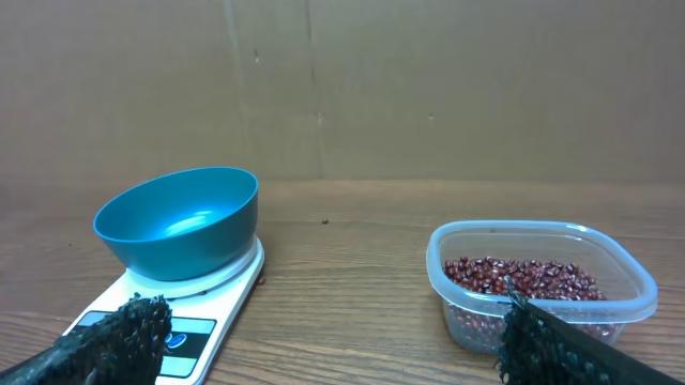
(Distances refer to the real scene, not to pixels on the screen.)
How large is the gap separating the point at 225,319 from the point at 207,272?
0.05 m

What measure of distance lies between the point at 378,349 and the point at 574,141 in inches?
18.20

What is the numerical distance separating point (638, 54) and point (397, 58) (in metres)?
0.33

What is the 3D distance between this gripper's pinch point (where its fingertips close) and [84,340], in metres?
0.06

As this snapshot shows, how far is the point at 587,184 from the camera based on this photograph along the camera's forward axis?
21.56 inches

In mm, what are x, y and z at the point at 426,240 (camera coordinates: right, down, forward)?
(111, 63, 443)

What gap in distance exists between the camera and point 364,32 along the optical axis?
0.53 meters

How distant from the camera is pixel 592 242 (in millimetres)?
306

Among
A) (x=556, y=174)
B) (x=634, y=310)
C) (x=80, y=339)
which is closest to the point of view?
(x=80, y=339)

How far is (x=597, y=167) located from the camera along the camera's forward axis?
0.55m

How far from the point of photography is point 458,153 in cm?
58.2

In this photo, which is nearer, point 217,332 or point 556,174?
point 217,332

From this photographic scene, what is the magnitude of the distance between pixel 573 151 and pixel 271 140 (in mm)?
504

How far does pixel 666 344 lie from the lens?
0.922ft

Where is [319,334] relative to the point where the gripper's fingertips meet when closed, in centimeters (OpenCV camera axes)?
(-1.8, 9.8, 22.6)

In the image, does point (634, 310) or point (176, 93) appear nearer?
point (634, 310)

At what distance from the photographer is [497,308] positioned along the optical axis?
0.24 meters

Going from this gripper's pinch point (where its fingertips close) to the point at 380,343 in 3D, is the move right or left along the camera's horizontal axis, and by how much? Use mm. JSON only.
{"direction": "right", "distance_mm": 36}

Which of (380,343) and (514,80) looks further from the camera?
(514,80)

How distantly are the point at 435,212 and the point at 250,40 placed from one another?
15.95 inches

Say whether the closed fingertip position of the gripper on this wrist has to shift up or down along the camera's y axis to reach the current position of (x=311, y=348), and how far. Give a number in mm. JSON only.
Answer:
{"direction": "down", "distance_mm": 104}

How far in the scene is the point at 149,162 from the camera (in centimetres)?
70.8

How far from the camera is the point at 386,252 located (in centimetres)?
42.6

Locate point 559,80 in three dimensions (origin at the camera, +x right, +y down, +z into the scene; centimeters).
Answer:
(32.4, -16.2, 50.8)

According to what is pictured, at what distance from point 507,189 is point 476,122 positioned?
0.388ft

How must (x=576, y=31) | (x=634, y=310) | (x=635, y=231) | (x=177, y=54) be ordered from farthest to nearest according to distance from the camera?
(x=177, y=54), (x=576, y=31), (x=635, y=231), (x=634, y=310)

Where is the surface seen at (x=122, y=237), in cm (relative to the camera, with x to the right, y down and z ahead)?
(-23.5, 5.1, 37.4)
